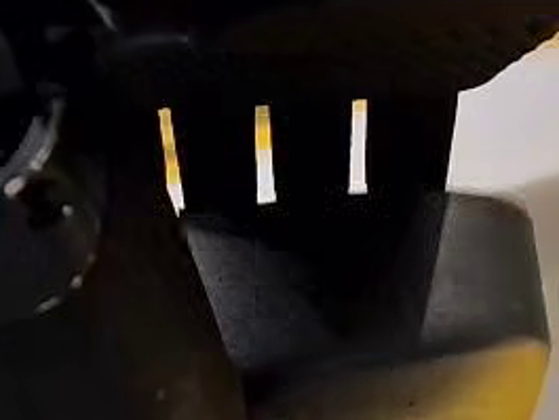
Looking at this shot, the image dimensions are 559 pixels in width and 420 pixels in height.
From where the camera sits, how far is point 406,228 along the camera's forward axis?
3.81 inches

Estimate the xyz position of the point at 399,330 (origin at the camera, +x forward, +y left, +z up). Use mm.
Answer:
(84, -16, -16)

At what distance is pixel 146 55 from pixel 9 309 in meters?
0.024

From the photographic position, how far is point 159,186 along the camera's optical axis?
6.3cm

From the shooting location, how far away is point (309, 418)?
0.082 meters

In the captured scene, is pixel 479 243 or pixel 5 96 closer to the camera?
pixel 5 96

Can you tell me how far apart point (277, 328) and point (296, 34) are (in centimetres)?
4.4

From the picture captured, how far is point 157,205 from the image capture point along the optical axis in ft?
0.203

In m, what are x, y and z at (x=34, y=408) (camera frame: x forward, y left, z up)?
(0.057, 0.023, -0.019)

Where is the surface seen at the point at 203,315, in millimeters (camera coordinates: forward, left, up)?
(69, 8, -12)

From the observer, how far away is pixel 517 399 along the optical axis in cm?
9.7

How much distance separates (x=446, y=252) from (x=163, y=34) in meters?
0.056

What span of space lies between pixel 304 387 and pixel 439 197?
3.8 cm

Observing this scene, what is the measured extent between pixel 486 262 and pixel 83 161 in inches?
2.43

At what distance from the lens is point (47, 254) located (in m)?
0.053

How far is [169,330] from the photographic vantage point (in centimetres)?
6.2

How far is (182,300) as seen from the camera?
0.212 feet

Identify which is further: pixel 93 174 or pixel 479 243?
pixel 479 243

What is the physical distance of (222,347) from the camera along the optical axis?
0.072 meters

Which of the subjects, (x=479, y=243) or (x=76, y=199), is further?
(x=479, y=243)
